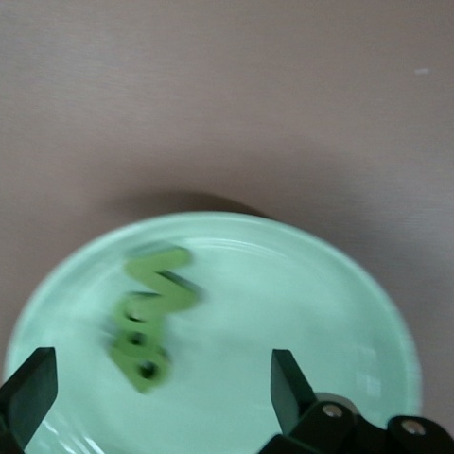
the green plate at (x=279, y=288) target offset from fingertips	Right: 0.058 meters, up: 0.031 meters, forward: 0.025 meters
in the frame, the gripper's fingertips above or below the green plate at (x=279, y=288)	Below
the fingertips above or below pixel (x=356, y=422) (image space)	Above
